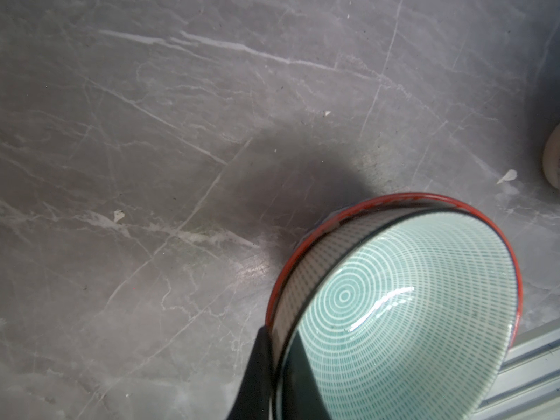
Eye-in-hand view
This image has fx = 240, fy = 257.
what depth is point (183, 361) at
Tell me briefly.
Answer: 6.7 inches, roughly.
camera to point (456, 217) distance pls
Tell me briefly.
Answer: 3.8 inches from the camera.
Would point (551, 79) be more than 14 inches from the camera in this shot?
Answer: Nope.
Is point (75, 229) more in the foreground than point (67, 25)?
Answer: Nope.
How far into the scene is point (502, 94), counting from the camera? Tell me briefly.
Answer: About 5.6 inches.
